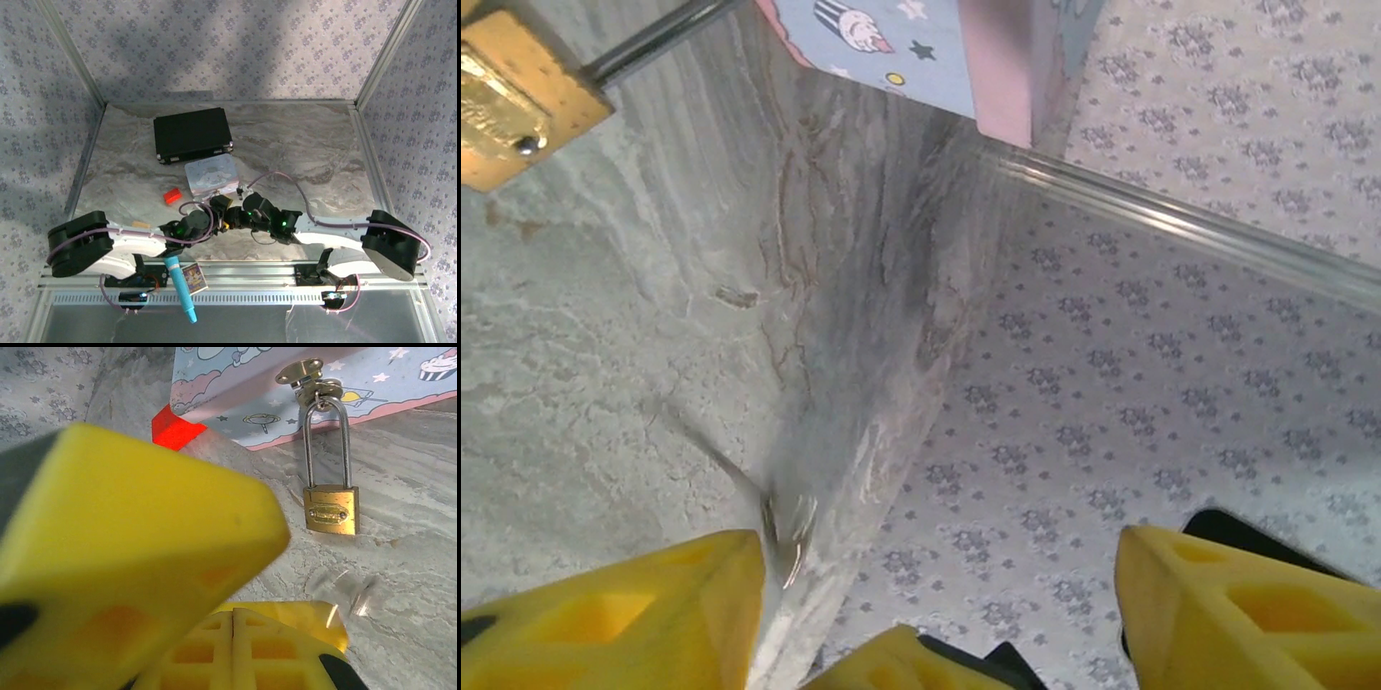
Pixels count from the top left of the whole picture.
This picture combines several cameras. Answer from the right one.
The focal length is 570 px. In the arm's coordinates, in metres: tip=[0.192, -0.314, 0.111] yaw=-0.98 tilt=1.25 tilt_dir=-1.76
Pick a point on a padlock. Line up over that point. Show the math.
Padlock: at (512, 94)
Where the gripper would land: (490, 330)
Error right in the image ≈ 0.029 m
Error up in the image ≈ 0.041 m
Image right, in the arm's axes = (cos(yaw), sin(yaw)) = (cos(-0.98), sin(-0.98)) = (0.557, -0.830)
Image up, in the arm's axes = (-sin(yaw), cos(yaw)) = (0.830, 0.557)
Move = error right * image right + error up * image up = 0.029 * (0.557, -0.830) + 0.041 * (0.830, 0.557) = (0.050, -0.001) m
New position = tip + move = (0.192, -0.314) + (0.050, -0.001) = (0.242, -0.315) m
Length of the move = sqrt(0.050^2 + (-0.001)^2) = 0.050 m
Lined up to begin with (within 0.02 m)? 0.050 >= 0.02, so no
